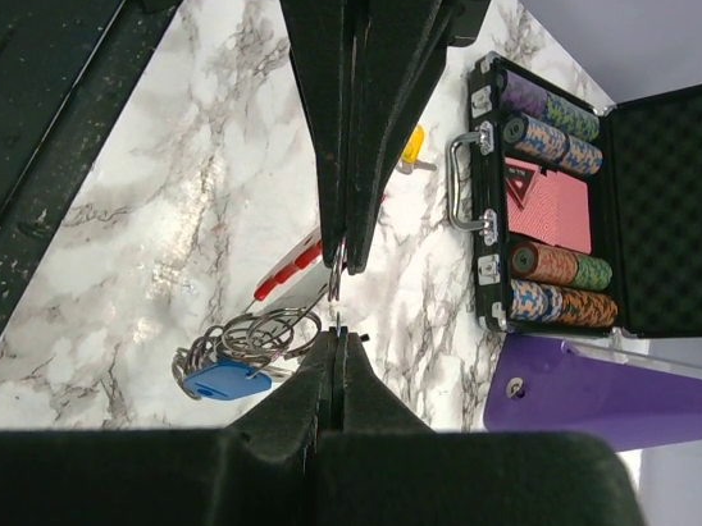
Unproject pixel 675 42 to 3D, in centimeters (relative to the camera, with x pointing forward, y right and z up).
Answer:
(67.8, 44.3, 30.0)

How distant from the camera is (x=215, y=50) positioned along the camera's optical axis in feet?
1.304

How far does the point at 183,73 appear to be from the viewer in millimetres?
378

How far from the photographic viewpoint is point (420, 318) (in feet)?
1.534

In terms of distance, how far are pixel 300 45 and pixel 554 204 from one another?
0.512 metres

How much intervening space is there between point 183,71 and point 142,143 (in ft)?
0.225

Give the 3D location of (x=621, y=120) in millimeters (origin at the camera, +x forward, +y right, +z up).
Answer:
(641, 349, 183)

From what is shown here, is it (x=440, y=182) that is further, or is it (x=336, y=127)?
(x=440, y=182)

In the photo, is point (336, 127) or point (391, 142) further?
point (391, 142)

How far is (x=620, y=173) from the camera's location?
0.632 m

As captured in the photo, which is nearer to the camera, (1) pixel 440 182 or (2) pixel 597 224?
(1) pixel 440 182

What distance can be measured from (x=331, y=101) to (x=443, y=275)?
38.6cm

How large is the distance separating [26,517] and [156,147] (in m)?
0.361

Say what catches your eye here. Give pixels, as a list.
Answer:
- blue-tagged key (223, 380)

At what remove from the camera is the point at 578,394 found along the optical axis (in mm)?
432

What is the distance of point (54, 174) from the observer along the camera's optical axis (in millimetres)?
322

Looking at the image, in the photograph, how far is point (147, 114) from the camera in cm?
35.9

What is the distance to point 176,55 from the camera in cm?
37.7
